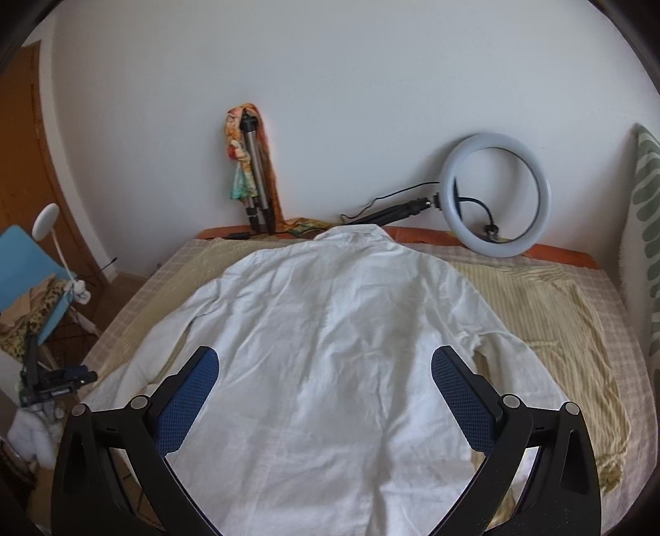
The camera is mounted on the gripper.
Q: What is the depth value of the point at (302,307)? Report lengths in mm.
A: 399 millimetres
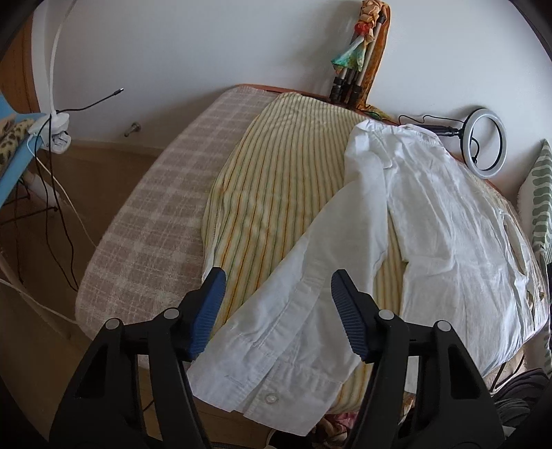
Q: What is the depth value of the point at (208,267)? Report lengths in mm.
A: 170 millimetres
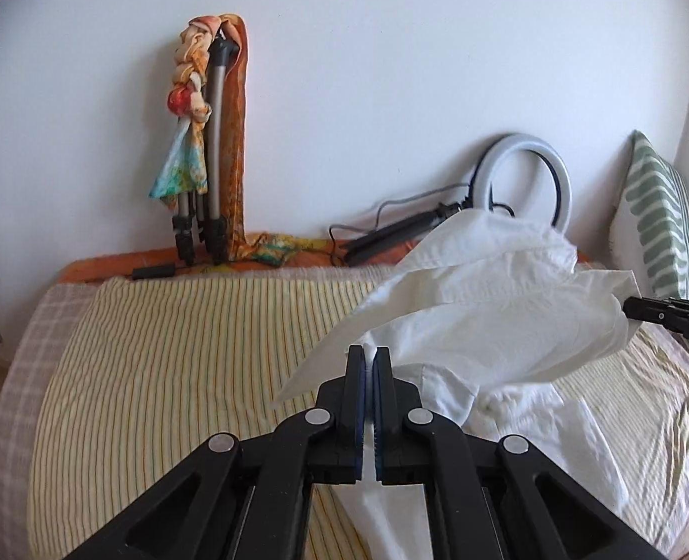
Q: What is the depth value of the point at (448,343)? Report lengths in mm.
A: 132 millimetres
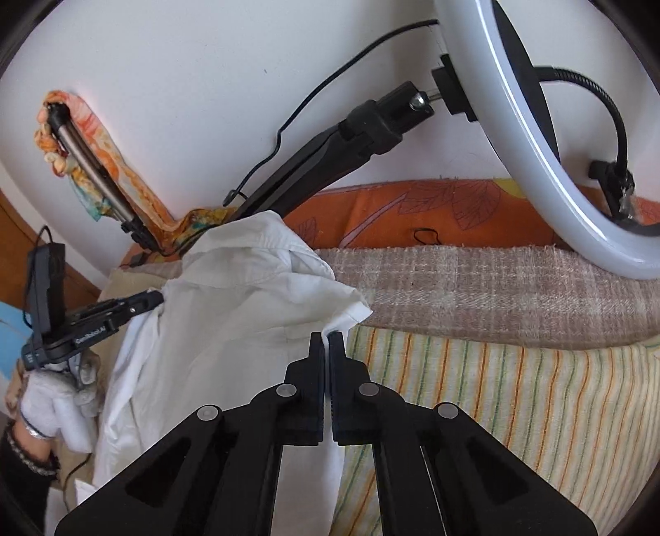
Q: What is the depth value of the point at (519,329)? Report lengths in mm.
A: 94 millimetres
